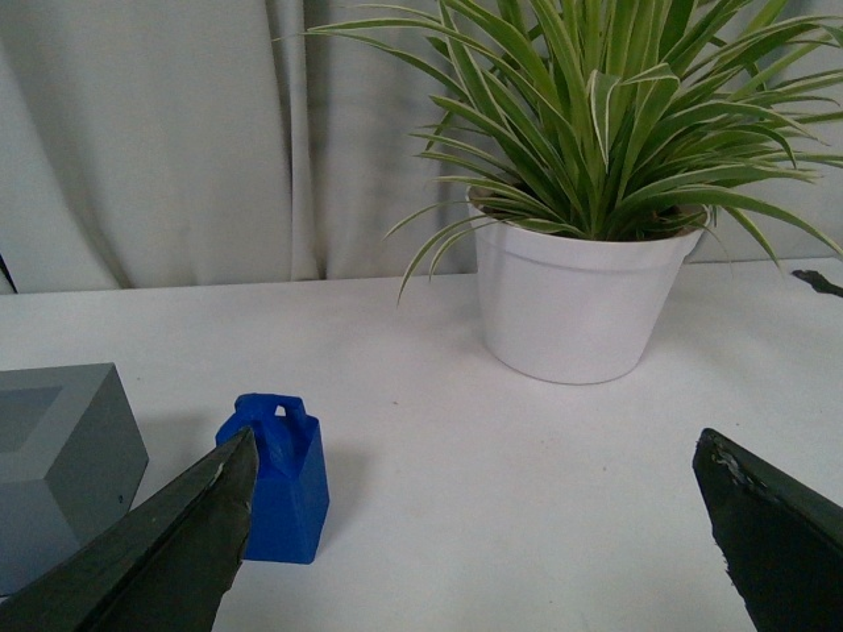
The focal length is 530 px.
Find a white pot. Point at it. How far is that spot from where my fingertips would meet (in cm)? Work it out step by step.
Where the fingertips would meet: pixel (463, 440), depth ≈ 10.0 cm
White pot: pixel (580, 296), depth ≈ 36.9 cm
Forward = object depth − fingertip depth = 36.9 − 10.0 = 26.9 cm
Right of the fingertips ≈ 10.3 cm
Down from the fingertips ≈ -4.0 cm
Total distance = √(forward² + right² + down²) = √(26.9² + 10.3² + (-4.0)²) = 29.1 cm
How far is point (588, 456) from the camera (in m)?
0.355
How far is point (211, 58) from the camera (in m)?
0.438
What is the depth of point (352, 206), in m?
0.540
